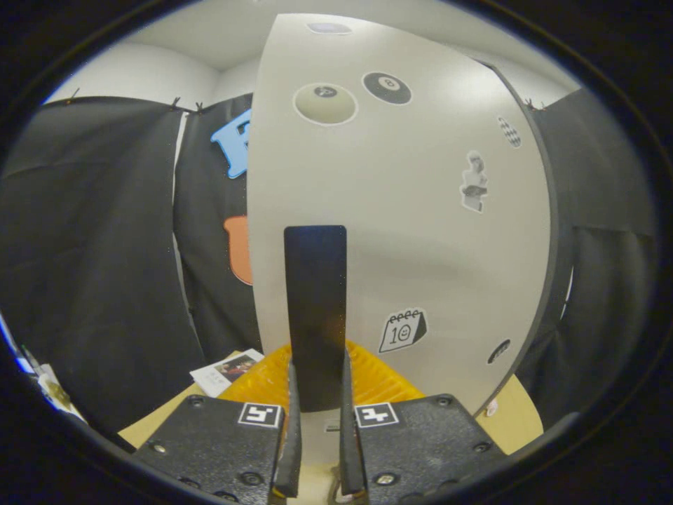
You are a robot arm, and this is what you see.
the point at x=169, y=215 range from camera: 84cm.
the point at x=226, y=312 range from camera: 91cm.
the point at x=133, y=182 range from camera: 65cm.
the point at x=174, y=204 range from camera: 88cm.
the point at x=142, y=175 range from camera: 69cm.
